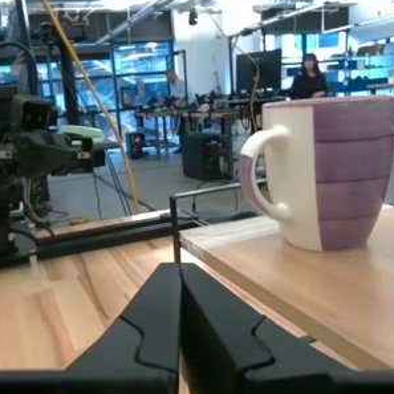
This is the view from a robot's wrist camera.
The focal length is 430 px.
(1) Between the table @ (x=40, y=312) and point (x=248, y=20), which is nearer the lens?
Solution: The table @ (x=40, y=312), by the look of it.
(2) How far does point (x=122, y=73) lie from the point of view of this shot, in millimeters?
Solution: 5921 mm, roughly.
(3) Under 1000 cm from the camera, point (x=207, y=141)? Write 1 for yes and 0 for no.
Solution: 1
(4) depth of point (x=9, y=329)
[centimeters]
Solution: Around 49.8 cm.
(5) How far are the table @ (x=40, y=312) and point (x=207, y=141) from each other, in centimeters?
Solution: approx 471.2 cm
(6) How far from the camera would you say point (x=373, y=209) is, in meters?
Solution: 0.310 m.
